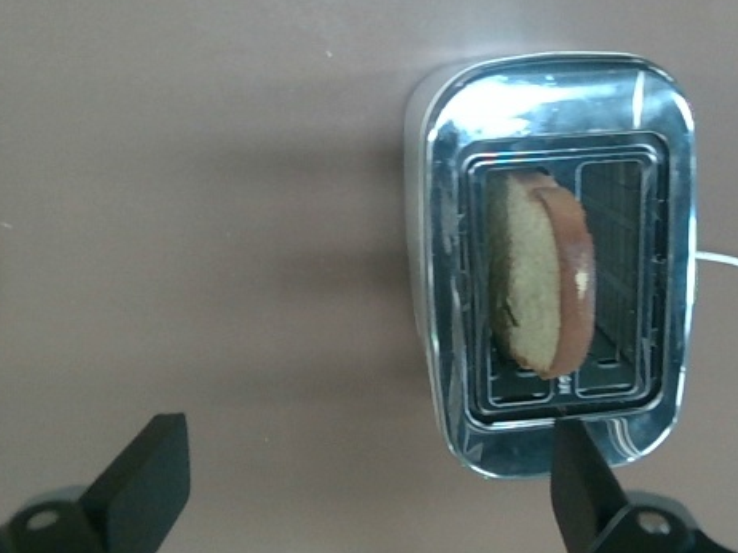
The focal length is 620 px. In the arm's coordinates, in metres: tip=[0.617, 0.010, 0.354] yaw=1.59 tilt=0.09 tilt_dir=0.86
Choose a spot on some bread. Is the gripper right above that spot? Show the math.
Bread: at (539, 240)
Going straight down, the gripper lands at: (370, 202)
Gap right in the image ≈ 0.084 m
Gap up in the image ≈ 0.015 m, after correcting for the viewing angle (in raw pixels, the point is below the landing spot)
Image right, in the arm's axes = (cos(yaw), sin(yaw)) = (cos(1.59), sin(1.59)) = (-0.019, 1.000)
Image up, in the arm's axes = (-sin(yaw), cos(yaw)) = (-1.000, -0.019)
Move = gap right × image right + gap up × image up = 0.084 × (-0.019, 1.000) + 0.015 × (-1.000, -0.019) = (-0.017, 0.084) m
Target = tip + move = (0.617, 0.010) + (-0.017, 0.084) = (0.600, 0.094) m
Distance to move = √((-0.017)² + 0.084²) = 0.086 m
Lined up (within 0.02 m)? 0.086 ≥ 0.02, so no
